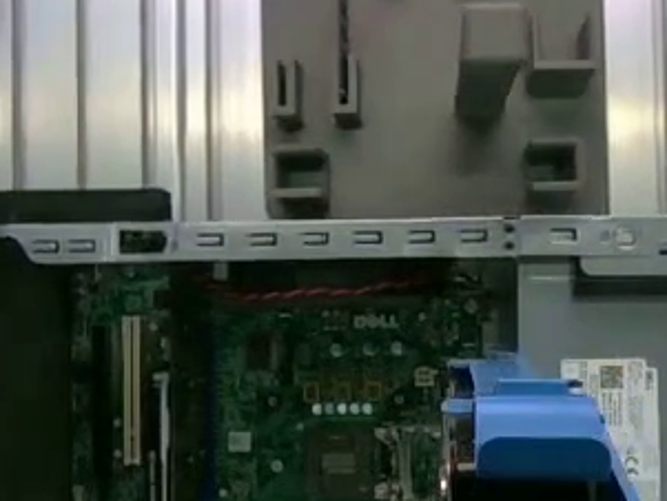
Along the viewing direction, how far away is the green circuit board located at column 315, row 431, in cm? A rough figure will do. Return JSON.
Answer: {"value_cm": 52}
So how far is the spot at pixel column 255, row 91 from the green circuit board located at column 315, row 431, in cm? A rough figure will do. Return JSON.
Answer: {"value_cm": 21}
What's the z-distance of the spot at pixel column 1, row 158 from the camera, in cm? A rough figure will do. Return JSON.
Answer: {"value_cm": 58}
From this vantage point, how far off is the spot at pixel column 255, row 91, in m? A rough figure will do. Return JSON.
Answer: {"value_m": 0.56}
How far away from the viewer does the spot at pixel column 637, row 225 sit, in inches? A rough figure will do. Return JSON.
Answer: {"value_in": 14}
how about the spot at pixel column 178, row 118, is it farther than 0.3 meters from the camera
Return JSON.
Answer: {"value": true}
